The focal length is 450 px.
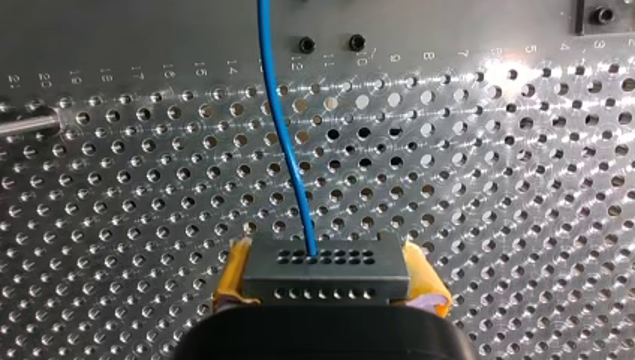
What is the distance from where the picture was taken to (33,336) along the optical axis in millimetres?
336

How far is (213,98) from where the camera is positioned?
0.936ft

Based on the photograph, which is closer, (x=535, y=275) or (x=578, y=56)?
(x=578, y=56)

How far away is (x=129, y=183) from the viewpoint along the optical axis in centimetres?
30.2

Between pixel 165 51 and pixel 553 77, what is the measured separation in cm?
23.7

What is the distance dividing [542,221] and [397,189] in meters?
0.098

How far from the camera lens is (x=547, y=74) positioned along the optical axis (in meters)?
0.276

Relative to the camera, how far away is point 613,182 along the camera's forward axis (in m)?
0.295

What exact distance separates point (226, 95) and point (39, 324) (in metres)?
0.222

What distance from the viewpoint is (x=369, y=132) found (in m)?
0.292

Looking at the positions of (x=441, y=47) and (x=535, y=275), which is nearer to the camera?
(x=441, y=47)

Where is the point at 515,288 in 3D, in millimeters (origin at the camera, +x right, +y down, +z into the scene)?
(136, 66, 312)

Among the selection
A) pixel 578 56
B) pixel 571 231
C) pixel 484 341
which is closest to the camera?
pixel 578 56

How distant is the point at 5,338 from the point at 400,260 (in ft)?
1.153

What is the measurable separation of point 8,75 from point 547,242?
0.368 metres

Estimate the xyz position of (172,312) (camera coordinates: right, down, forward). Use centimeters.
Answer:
(-10.6, 8.7, 32.8)

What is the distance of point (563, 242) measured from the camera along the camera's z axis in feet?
0.992

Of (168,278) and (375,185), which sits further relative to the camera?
(168,278)

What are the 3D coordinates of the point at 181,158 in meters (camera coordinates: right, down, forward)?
(-0.090, -0.023, 0.296)

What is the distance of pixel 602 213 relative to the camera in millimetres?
296

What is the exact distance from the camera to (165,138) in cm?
29.3

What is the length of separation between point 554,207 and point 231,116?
0.218 m

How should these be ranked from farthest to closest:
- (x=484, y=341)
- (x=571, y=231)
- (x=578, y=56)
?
(x=484, y=341)
(x=571, y=231)
(x=578, y=56)
